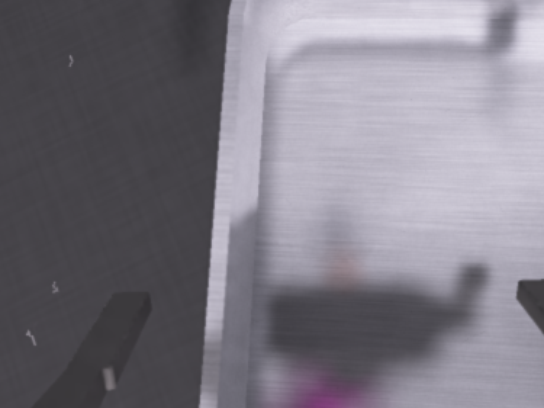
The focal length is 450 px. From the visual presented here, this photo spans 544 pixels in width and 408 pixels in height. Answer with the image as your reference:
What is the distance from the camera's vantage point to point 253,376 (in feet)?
0.56

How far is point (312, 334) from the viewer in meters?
0.17

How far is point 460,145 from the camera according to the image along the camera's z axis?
16.2cm

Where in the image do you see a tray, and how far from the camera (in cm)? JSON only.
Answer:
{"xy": [479, 180], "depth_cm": 16.0}

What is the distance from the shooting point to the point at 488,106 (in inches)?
6.34

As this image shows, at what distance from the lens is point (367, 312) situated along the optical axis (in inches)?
6.48

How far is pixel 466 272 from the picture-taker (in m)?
0.16

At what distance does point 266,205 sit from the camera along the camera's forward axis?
172 mm
